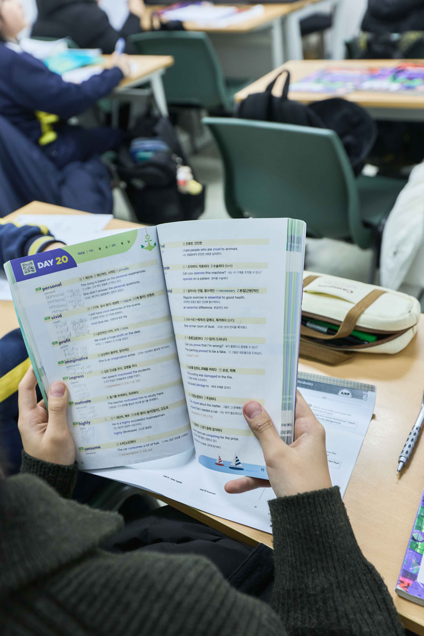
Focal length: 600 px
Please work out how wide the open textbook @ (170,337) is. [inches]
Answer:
11.6 in
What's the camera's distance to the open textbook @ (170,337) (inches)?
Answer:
25.9 in
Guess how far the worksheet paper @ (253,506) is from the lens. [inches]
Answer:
25.2 in
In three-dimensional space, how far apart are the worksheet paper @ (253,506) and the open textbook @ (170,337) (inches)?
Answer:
8.0 in
